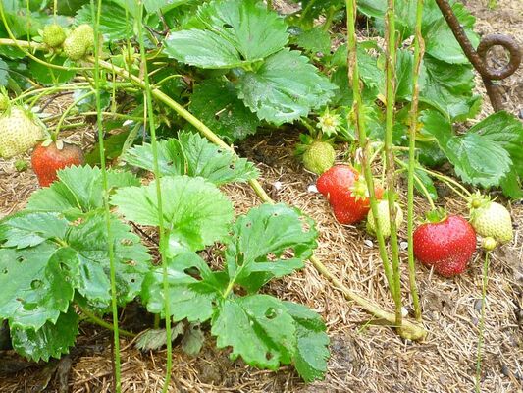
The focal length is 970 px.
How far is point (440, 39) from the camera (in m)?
0.692
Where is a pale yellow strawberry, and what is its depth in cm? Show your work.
Position in the image: (493, 221)
Opposite edges: (473, 207), (512, 237)
Apparent size = √((512 - 473)² + (237 - 207)²) = 49 px
Physical size ≈ 3.0 cm
Distance from the camera = focal length · physical size / apparent size = 970 · 3.0 / 49 = 59.4 cm
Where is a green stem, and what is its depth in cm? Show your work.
Position in the image: (262, 195)
Opposite edges: (100, 62), (418, 339)
Apparent size = √((418 - 100)² + (339 - 62)²) = 422 px
Physical size ≈ 24.2 cm
Distance from the camera = focal length · physical size / apparent size = 970 · 24.2 / 422 = 55.6 cm
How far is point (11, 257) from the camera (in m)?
0.466
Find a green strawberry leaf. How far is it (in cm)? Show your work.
Position in the image: (192, 159)
Opposite edges: (128, 150), (257, 171)
Apparent size = √((257 - 128)² + (171 - 150)²) = 131 px
Physical size ≈ 7.2 cm
Distance from the camera = focal length · physical size / apparent size = 970 · 7.2 / 131 = 53.3 cm
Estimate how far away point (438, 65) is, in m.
0.694
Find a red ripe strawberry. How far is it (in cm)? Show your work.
Position in the image: (346, 193)
Opposite edges: (328, 170), (364, 218)
Apparent size = √((364 - 328)² + (218 - 170)²) = 60 px
Physical size ≈ 3.7 cm
Distance from the camera = focal length · physical size / apparent size = 970 · 3.7 / 60 = 59.8 cm
